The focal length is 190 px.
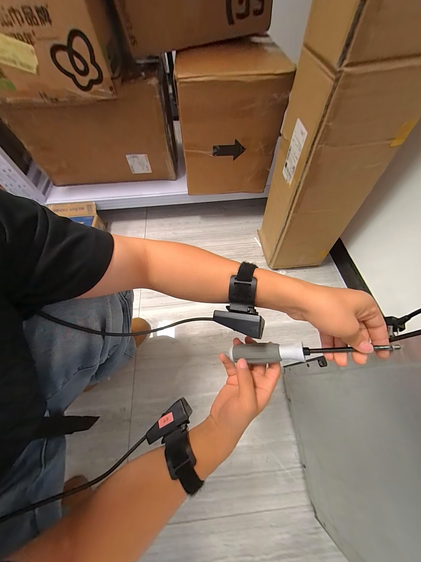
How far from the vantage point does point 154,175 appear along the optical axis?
0.80 metres

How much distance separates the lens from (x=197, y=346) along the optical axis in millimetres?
633

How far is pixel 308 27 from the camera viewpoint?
348 millimetres

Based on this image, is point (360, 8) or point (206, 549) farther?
point (206, 549)

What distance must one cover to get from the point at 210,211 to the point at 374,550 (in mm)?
997

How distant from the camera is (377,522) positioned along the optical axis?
27.3 cm

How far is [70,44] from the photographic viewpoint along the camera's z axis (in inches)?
17.16

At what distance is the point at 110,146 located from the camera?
0.70 metres

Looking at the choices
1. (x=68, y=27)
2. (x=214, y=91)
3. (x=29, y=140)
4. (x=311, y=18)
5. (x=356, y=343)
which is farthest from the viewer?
(x=29, y=140)

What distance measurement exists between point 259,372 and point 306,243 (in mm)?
488

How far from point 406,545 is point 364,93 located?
0.65 m

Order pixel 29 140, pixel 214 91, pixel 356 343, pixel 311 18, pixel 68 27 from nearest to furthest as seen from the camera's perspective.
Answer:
pixel 356 343, pixel 311 18, pixel 68 27, pixel 214 91, pixel 29 140

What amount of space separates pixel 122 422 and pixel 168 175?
2.889ft

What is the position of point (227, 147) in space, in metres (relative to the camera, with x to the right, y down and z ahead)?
(0.054, -0.428, 0.614)

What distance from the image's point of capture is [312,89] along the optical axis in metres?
0.46

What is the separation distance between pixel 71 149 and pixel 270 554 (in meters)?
1.27

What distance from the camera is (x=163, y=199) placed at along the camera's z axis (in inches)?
31.70

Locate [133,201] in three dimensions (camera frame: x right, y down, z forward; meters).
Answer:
(-0.326, -0.334, 0.806)

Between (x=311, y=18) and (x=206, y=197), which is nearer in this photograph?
(x=311, y=18)

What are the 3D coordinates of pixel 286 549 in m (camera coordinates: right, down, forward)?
(0.168, 0.595, 0.424)

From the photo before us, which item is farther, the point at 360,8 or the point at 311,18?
the point at 311,18

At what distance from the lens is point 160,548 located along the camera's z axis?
0.43m

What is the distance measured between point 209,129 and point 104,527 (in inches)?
31.39
